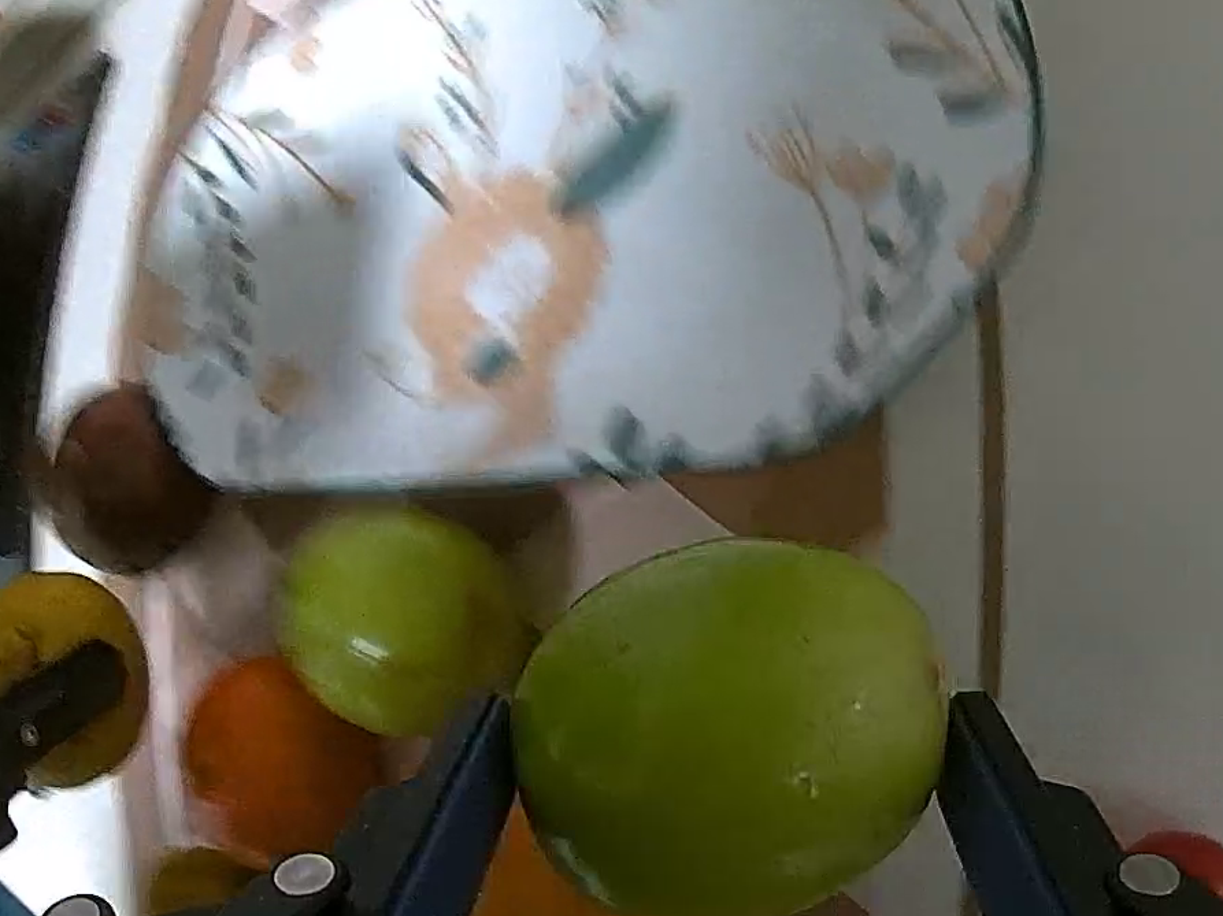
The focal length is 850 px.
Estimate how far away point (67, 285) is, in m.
0.31
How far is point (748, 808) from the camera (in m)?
0.09
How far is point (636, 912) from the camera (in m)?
0.10
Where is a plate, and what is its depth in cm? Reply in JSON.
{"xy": [648, 180], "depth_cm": 18.9}
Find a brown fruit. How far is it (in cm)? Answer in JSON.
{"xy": [123, 501], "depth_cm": 21.2}
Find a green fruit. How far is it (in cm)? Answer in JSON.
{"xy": [732, 718], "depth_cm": 9.0}
